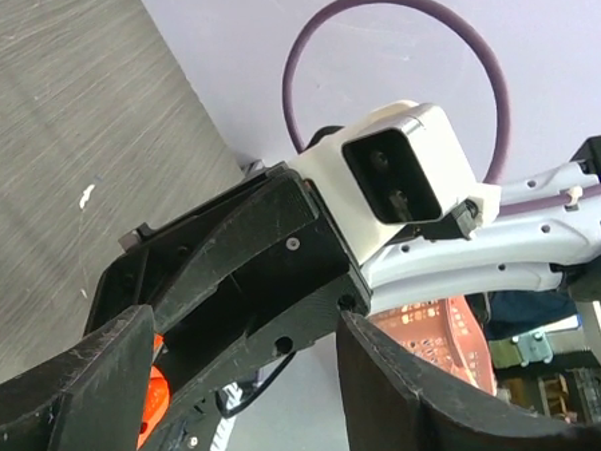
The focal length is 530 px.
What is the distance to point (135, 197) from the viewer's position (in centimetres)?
51.6

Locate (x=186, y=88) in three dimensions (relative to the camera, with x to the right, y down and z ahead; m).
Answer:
(-0.146, -0.174, 0.670)

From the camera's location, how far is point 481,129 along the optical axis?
71.7 cm

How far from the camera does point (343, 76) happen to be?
2.287 ft

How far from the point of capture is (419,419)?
7.8cm

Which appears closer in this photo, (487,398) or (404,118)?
(487,398)

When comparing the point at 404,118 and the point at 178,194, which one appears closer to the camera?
the point at 404,118

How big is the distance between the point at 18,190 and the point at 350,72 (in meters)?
0.447

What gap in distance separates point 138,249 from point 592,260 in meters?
0.316

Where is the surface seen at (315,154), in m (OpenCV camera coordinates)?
(0.006, -0.031, 0.235)

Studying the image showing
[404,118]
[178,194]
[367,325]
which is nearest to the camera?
[367,325]

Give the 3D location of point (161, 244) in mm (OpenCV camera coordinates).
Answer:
(-61, 8, 227)

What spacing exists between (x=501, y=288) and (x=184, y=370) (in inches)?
12.42

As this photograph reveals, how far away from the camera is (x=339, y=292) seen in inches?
8.68

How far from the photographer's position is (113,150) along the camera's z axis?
1.660 ft

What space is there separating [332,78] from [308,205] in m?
0.524

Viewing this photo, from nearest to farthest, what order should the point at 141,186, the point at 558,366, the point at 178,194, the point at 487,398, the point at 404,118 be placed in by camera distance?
the point at 487,398 < the point at 404,118 < the point at 141,186 < the point at 178,194 < the point at 558,366

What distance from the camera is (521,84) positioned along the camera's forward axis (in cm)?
68.0

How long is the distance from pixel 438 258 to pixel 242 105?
451 millimetres

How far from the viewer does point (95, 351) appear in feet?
0.330

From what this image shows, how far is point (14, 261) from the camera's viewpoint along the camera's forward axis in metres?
0.367

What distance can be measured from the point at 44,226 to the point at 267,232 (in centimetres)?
27.1

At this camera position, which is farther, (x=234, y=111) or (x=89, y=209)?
(x=234, y=111)
